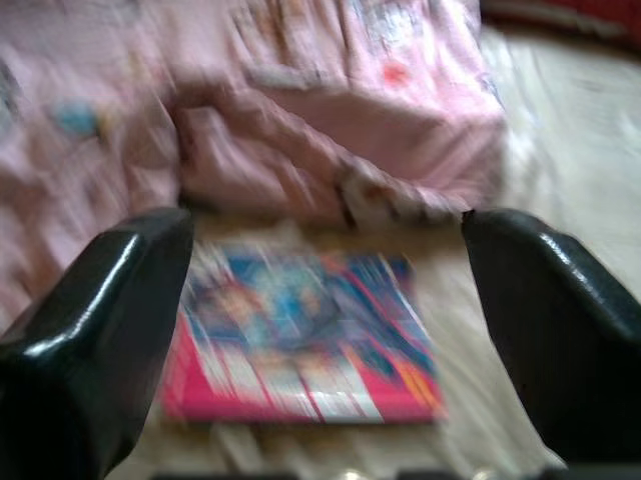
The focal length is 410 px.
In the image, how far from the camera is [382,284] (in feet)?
1.200

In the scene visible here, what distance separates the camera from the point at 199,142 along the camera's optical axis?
39.8 cm

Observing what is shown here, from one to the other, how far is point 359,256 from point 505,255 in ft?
1.039

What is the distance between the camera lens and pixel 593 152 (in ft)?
1.919

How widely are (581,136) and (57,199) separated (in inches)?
27.43

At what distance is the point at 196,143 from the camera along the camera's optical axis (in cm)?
39.9

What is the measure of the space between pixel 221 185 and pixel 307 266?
4.76 inches

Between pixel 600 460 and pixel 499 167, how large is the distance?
46.2 centimetres

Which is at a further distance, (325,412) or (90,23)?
(90,23)

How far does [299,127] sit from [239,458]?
0.307 meters

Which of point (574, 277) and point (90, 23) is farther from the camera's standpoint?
point (90, 23)

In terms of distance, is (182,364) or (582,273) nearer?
(582,273)

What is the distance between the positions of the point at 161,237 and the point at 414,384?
0.891ft

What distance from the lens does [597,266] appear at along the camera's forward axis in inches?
2.62

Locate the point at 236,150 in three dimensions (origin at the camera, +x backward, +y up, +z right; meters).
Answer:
(-0.410, 0.089, -0.086)

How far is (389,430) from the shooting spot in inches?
11.36

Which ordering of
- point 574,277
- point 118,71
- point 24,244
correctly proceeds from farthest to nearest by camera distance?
1. point 118,71
2. point 24,244
3. point 574,277

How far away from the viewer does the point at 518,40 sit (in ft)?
2.788

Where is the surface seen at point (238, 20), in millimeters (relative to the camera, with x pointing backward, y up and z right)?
(-766, 420, -158)

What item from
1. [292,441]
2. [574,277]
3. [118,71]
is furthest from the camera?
[118,71]

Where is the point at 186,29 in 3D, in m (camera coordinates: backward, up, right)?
(-0.689, 0.362, -0.233)

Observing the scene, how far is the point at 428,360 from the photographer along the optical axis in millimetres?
320

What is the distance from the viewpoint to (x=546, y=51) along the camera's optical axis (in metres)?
0.820
